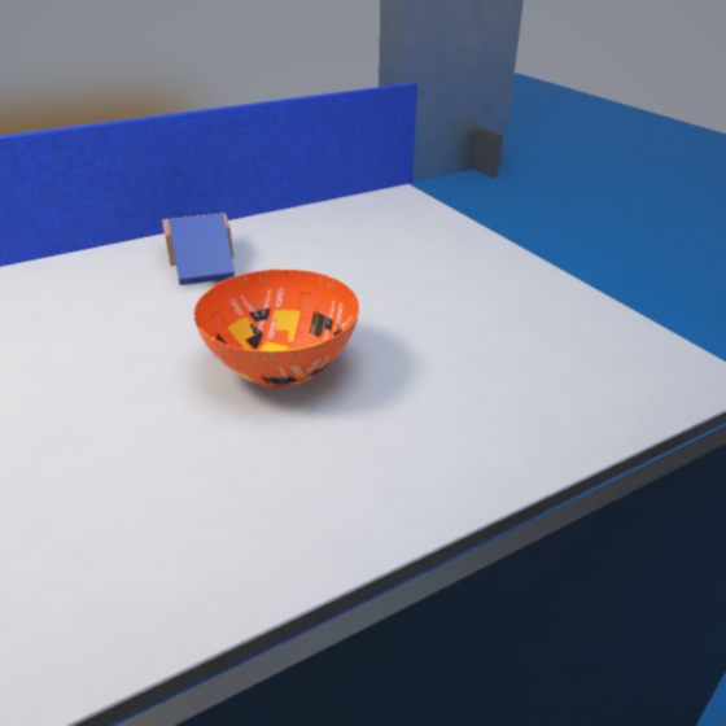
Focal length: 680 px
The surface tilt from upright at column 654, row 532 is 0°.
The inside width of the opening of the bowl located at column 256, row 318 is 23.6 cm.
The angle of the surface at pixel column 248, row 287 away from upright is 17°.
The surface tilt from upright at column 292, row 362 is 18°.
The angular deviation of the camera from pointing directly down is 55°.
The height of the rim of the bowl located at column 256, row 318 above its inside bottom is 10.0 cm.
